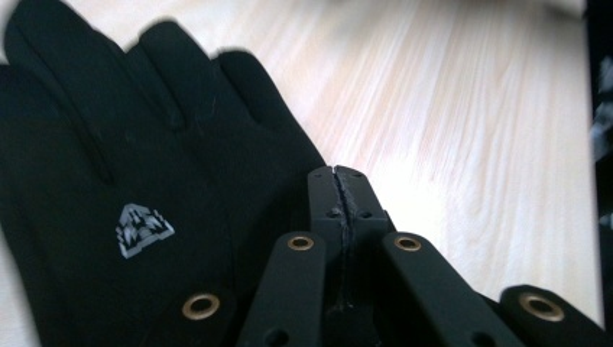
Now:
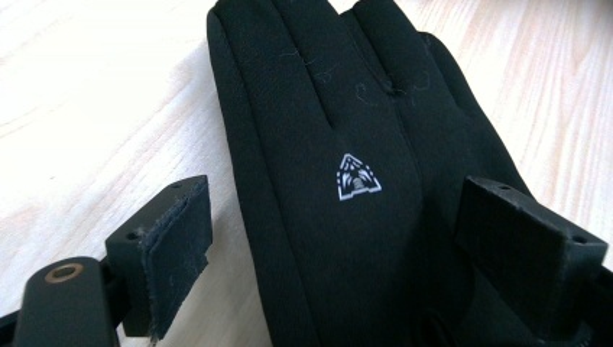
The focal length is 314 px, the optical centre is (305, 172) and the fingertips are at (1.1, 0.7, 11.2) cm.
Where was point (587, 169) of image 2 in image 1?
[510, 178]
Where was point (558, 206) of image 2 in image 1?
[485, 219]
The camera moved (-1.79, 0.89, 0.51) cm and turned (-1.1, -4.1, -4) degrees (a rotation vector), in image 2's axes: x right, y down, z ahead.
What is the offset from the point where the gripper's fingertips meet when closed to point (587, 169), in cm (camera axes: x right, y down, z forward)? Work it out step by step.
Same point in image 1: (510, 178)
Lens distortion: small
With the camera's turn undone = (510, 178) rotated by (1.1, 4.1, 4) degrees = (543, 188)
Parallax in x = 543 - 587 = -44 px
Pixels from centre = 543 - 305 = 238 px
Depth = (focal length × move right - pixels from centre × move ahead) / parallax = (314 × (-1.79) - 238 × 0.51) / (-44) = (-562.06 - 121.38) / (-44) = -683.44 / (-44) = 15.5 cm
Right of the camera ≈ 14.1 cm
Down from the camera ≈ -0.1 cm
From the fingertips = (right, down, depth) - fingertips = (14.1, -0.1, 15.5) - (1.1, 0.7, 11.2) = (13.0, -0.8, 4.3) cm
Is that point where the fingertips would close? no
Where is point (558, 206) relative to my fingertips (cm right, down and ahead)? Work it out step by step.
Same point in image 1: (485, 219)
Lens distortion: small
With the camera's turn undone = (485, 219) rotated by (1.1, 4.1, 4) degrees = (512, 229)
Parallax in x = 512 - 558 = -46 px
Pixels from centre = 512 - 305 = 207 px
Depth = (focal length × move right - pixels from centre × move ahead) / parallax = (314 × (-1.79) - 207 × 0.51) / (-46) = (-562.06 - 105.57) / (-46) = -667.63 / (-46) = 14.5 cm
Right of the camera ≈ 11.9 cm
Down from the camera ≈ 1.6 cm
From the fingertips = (right, down, depth) - fingertips = (11.9, 1.6, 14.5) - (1.1, 0.7, 11.2) = (10.8, 0.9, 3.3) cm
Is that point where the fingertips would close? no
